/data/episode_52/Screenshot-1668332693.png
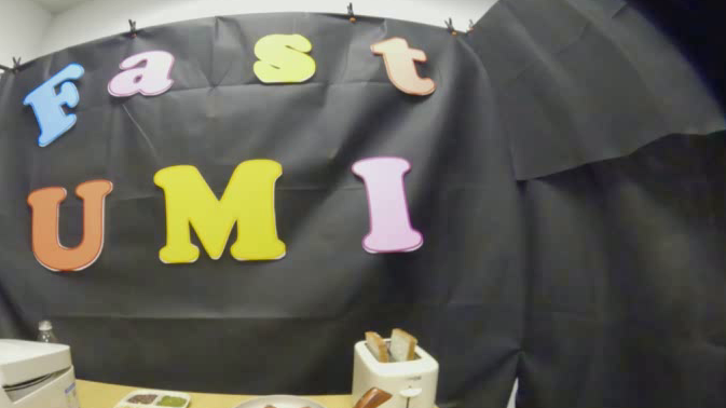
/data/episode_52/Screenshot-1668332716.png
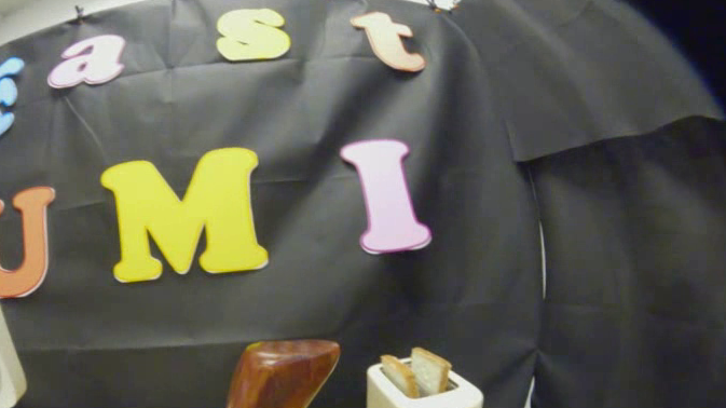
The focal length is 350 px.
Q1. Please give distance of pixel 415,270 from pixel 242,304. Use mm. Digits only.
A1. 421

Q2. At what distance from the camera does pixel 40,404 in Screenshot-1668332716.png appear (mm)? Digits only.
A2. 412

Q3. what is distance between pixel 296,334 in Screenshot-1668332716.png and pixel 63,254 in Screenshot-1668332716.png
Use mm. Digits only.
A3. 585

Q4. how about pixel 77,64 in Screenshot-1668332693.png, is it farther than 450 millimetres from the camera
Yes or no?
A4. Yes.

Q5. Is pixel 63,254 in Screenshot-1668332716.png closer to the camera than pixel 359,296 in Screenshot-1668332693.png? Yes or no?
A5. Yes.

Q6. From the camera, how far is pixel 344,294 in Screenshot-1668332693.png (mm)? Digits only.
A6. 905

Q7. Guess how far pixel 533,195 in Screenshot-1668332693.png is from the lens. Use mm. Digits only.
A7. 1019

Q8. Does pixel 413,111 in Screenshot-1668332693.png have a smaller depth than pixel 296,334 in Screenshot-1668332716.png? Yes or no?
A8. No.

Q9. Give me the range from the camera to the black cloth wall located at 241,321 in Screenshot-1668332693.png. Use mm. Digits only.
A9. 819

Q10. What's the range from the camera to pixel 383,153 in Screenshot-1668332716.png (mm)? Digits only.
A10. 869

